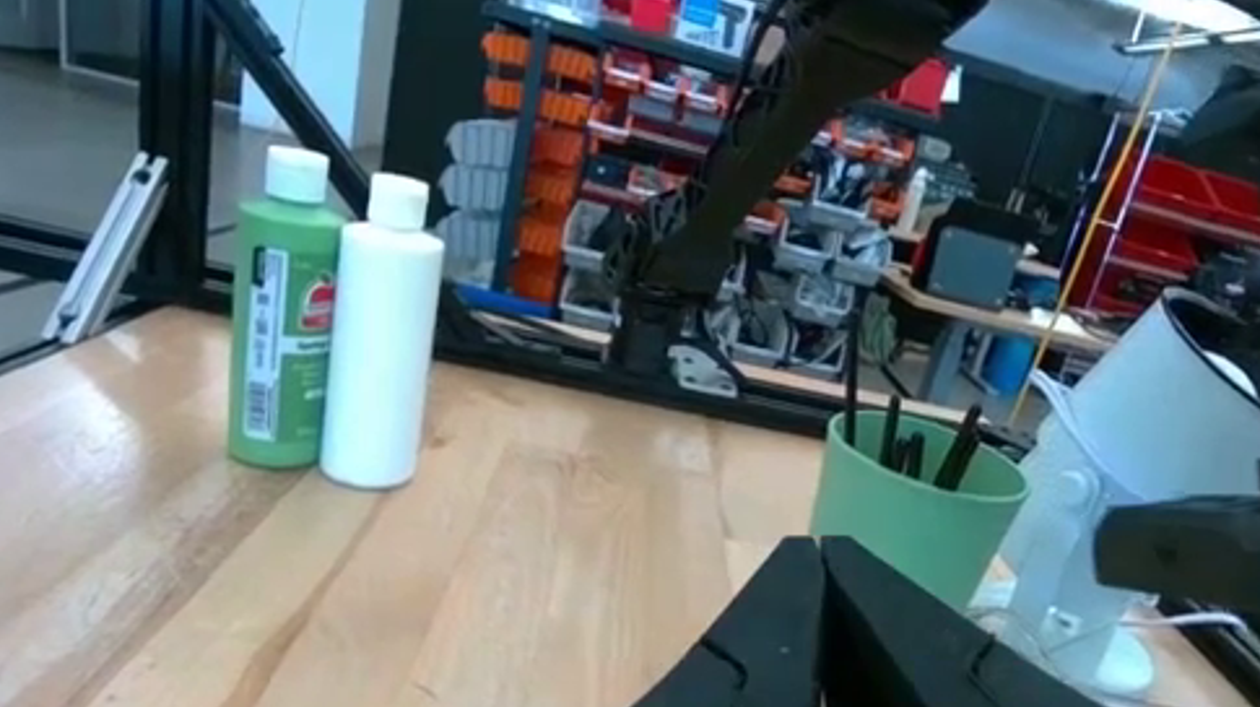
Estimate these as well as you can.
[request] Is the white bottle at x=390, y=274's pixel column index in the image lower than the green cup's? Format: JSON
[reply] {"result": "yes"}
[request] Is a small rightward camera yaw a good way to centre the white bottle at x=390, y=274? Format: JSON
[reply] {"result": "no"}
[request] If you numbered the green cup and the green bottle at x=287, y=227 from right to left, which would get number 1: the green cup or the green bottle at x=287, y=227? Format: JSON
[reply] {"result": "the green cup"}
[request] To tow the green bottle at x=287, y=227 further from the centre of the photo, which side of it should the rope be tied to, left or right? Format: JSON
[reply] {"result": "left"}
